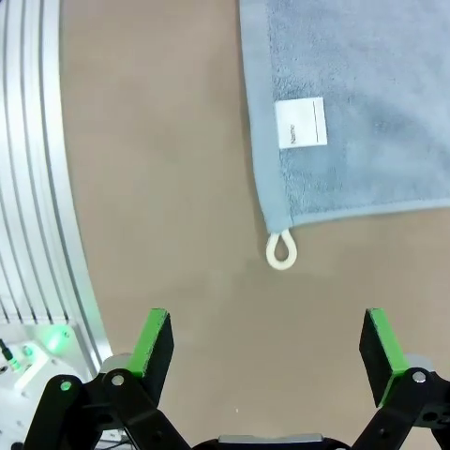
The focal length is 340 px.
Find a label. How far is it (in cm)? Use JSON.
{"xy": [301, 122], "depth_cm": 22.1}
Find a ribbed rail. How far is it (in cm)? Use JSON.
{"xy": [9, 187], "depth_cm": 35.8}
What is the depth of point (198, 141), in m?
0.223
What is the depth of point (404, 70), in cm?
21.1
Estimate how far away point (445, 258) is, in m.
0.255
